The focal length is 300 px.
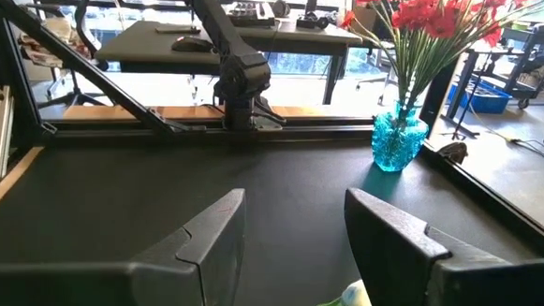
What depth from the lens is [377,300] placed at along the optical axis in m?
0.082

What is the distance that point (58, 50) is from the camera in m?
0.455

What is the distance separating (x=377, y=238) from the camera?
80 millimetres

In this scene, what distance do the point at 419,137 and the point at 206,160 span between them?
358 millimetres

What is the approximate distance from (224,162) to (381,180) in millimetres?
271

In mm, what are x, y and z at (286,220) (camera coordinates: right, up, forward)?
(19, -91, 414)

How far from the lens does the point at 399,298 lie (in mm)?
71

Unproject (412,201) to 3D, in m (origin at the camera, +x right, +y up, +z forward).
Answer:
(0.220, -0.076, 0.477)

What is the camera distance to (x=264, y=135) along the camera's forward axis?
1.953 feet

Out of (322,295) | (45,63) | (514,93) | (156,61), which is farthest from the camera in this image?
(514,93)

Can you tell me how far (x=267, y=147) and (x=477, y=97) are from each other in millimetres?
3557

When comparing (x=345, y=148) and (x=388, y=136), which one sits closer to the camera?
(x=388, y=136)

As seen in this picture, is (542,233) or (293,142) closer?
(542,233)

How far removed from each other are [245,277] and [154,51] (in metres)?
0.771

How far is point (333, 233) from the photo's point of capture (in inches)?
15.71

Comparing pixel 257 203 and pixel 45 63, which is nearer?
pixel 257 203

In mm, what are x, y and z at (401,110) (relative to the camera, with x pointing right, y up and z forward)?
(211, 69, 495)

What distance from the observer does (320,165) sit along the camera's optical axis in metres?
0.546

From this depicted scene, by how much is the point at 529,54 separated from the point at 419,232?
14.496 ft

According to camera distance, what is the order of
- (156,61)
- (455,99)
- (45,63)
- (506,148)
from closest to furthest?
(156,61) < (45,63) < (506,148) < (455,99)

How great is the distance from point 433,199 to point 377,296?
1.526ft

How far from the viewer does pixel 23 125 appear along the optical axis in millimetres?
489

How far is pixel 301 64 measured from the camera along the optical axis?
3.475 metres
